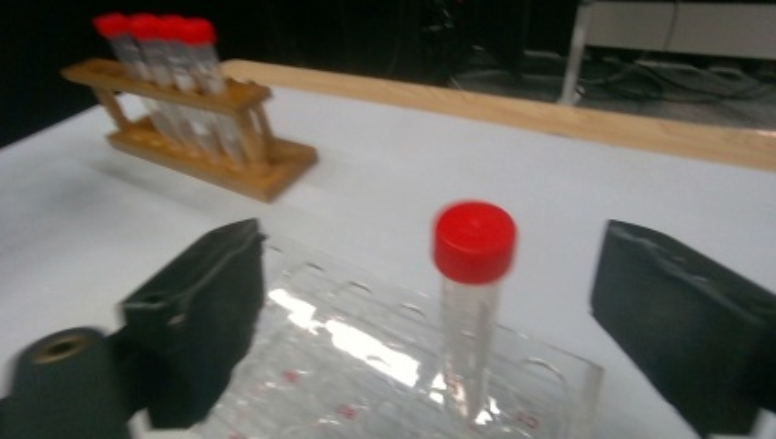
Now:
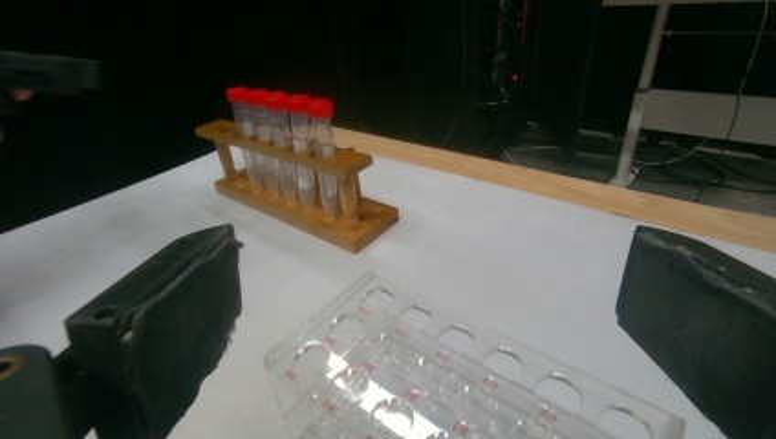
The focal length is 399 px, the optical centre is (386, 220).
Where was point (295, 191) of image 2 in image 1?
[194, 138]
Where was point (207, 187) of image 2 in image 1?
[100, 143]
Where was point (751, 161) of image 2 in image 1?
[686, 73]
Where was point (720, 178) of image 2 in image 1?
[658, 91]
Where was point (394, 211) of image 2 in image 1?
[311, 151]
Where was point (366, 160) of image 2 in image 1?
[263, 93]
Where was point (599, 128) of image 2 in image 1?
[545, 48]
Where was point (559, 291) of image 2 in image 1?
hidden
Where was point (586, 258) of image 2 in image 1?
[519, 185]
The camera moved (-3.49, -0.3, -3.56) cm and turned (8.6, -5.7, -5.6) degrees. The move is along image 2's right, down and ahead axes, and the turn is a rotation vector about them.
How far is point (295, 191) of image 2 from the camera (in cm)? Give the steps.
In image 1: (194, 138)
Lens distortion: small
Corrected for the turn = (194, 138) rotated by (-8.6, 5.7, 5.6) degrees = (250, 186)
Disparity in x = 250 − 295 = -45 px
Pixels from centre = 250 − 386 = -136 px
Depth = (focal length × move right − pixels from centre × move ahead) ÷ disparity = (399 × (-3.49) − (-136) × (-3.56)) ÷ (-45) = (-1392.51 − 484.16) ÷ (-45) = -1876.67 ÷ (-45) = 41.7 cm
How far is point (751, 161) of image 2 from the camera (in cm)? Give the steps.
In image 1: (686, 73)
Lens distortion: small
Corrected for the turn = (686, 73) rotated by (-8.6, 5.7, 5.6) degrees = (751, 161)
Disparity in x = 751 − 751 = 0 px, too small to triangulate
Depth ≈ 162.8 cm
